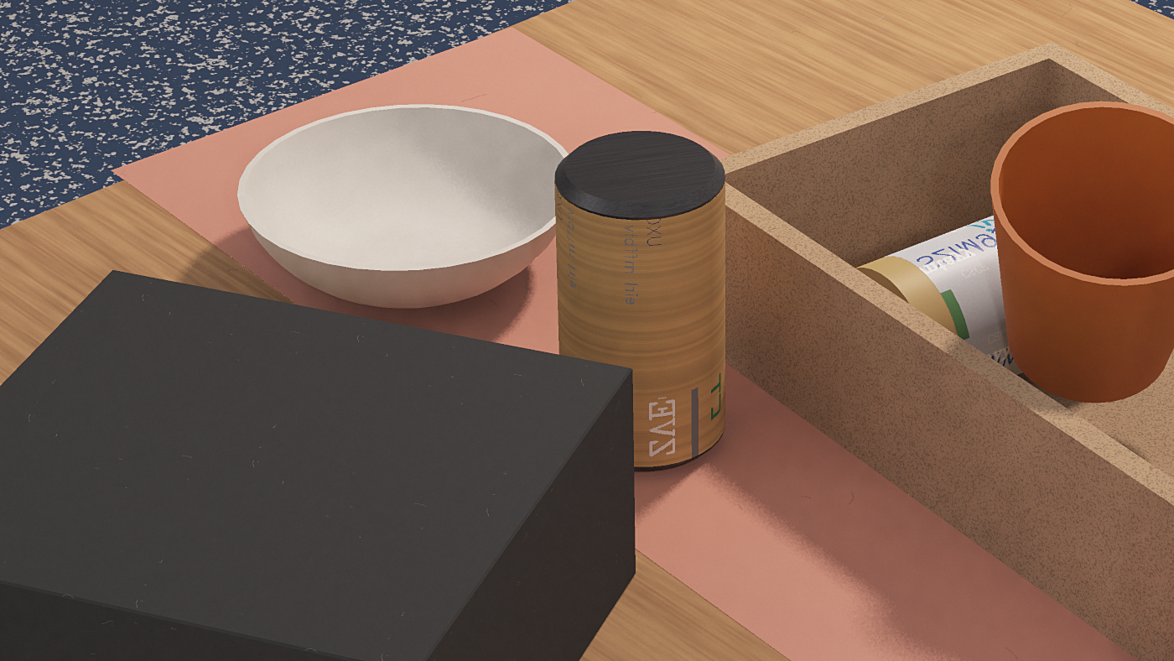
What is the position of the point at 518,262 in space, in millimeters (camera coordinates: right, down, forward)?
(-29, -29, 1546)

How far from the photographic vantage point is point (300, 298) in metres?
1.584

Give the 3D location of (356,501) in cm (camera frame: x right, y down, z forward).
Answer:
(-8.0, 5.9, 128.5)

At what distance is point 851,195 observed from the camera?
61.59 inches

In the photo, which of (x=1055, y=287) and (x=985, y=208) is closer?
(x=1055, y=287)

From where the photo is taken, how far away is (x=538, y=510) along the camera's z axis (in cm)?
128.5

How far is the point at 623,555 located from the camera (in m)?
1.386

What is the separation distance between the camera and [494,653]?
4.160 feet

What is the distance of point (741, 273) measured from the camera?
150.0 cm

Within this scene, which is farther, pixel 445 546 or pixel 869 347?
pixel 869 347

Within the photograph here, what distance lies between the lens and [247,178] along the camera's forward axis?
1.591m

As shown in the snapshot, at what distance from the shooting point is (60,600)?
48.88 inches

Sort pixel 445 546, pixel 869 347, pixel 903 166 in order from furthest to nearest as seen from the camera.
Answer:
pixel 903 166, pixel 869 347, pixel 445 546

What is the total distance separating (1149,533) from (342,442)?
290mm

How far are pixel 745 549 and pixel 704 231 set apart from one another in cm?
12.3

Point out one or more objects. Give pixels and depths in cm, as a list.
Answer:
- bowl [404,202]: 163.8 cm

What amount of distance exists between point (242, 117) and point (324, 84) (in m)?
0.098

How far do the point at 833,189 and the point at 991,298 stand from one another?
11.7cm
